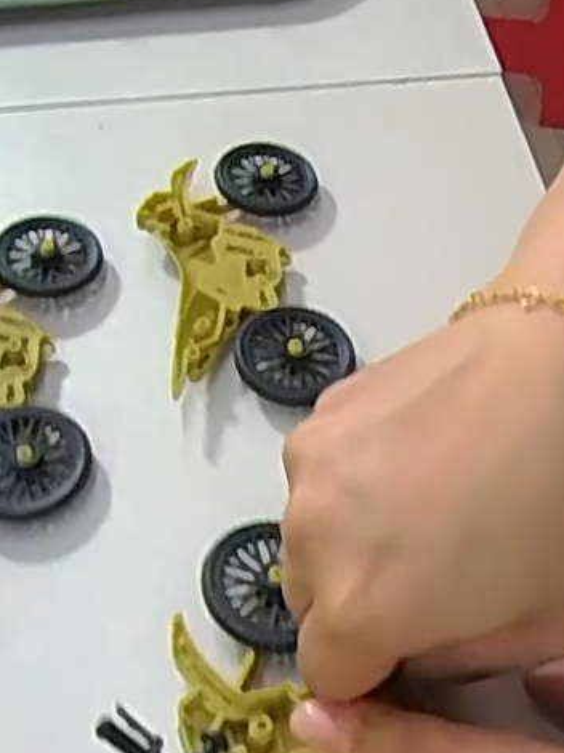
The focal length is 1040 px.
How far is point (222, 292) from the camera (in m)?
0.355
